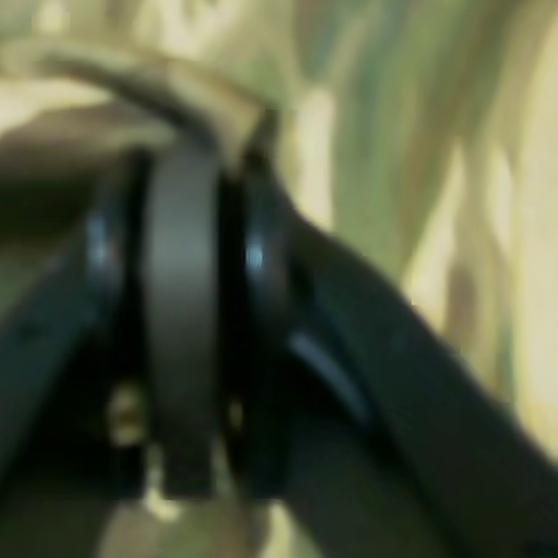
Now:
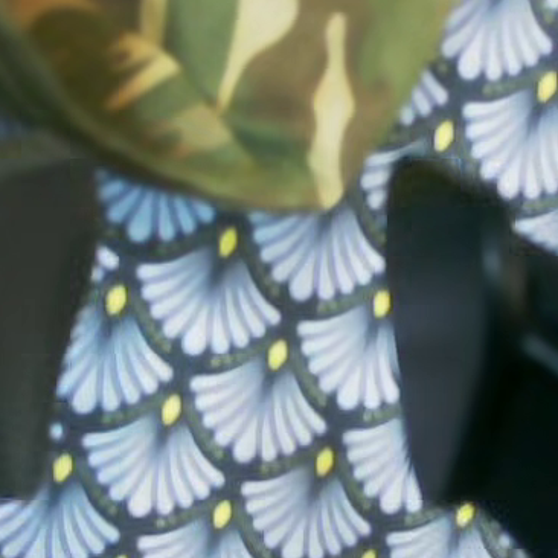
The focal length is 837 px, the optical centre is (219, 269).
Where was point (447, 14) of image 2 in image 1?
hidden
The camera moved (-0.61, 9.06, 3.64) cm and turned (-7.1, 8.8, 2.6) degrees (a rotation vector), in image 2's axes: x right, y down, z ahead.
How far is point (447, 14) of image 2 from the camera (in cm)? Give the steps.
In image 1: hidden, so can't triangulate
Depth ≈ 17.5 cm
